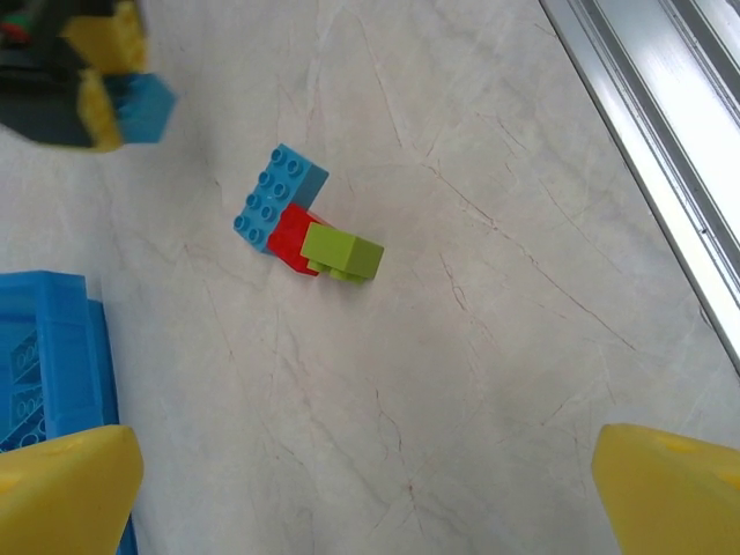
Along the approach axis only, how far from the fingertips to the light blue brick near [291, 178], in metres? 0.206
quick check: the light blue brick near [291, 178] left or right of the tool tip left
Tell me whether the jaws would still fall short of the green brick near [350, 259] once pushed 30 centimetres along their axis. No
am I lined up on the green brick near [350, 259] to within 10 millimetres No
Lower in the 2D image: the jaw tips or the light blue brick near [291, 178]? The jaw tips
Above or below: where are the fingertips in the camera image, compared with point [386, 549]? Above
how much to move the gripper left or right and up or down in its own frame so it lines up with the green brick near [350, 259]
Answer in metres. 0.007 to the left, then 0.021 down
